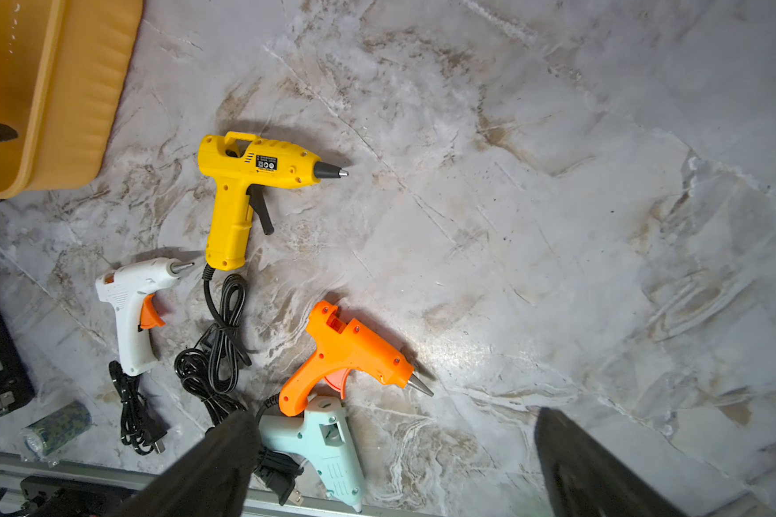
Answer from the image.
Going sideways from the left border of the picture to the yellow glue gun at pixel column 276, row 163, would the path cross the white glue gun at pixel column 126, row 286's horizontal position?
yes

Swiping the orange gun at pixel column 349, row 347 away from the gripper: left or right, from the camera's view?
left

Which of the yellow glue gun at pixel column 276, row 163 or the white glue gun at pixel column 126, row 286 would a wiper moving downward from the image's top border reach sooner?
the yellow glue gun

When the white glue gun at pixel column 126, row 286 is pulled away from the orange gun at pixel column 349, row 347, which side of the white glue gun at pixel column 126, row 286 goes first, left or right?
left

